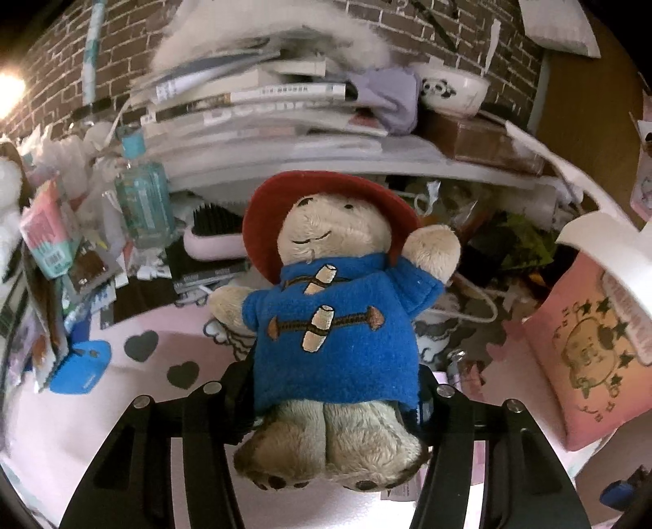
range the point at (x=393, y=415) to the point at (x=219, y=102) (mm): 306
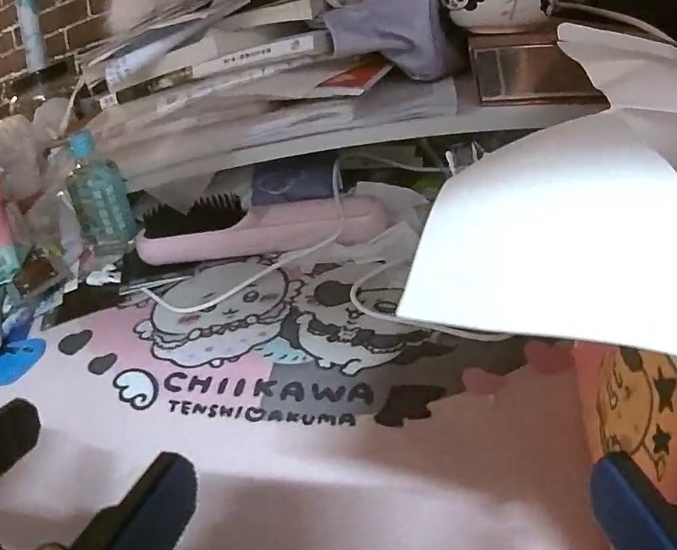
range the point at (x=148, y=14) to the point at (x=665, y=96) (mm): 501
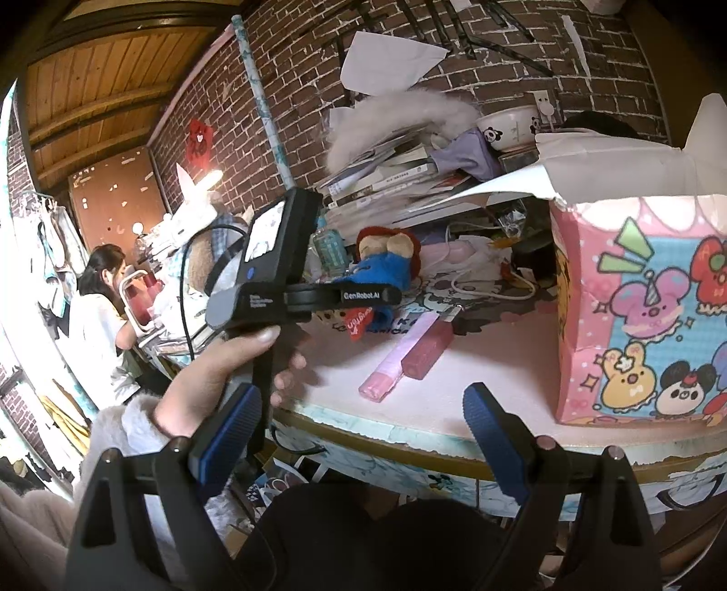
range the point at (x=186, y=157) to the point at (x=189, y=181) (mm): 147
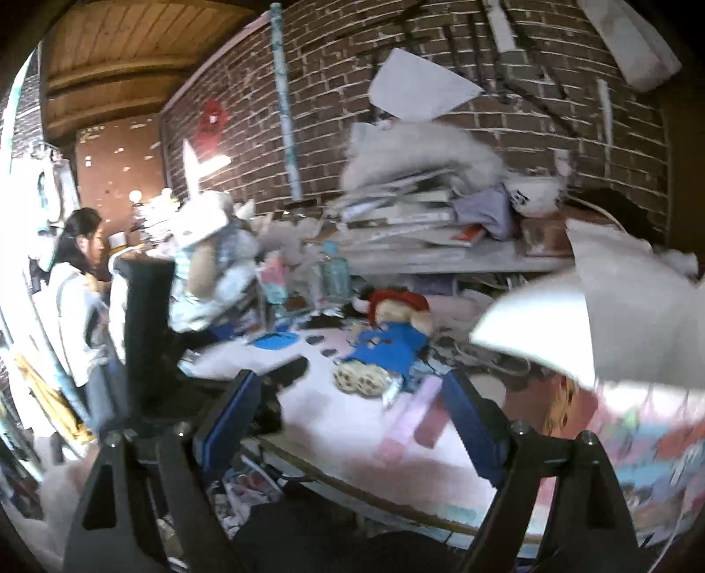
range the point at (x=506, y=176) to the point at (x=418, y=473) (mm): 518
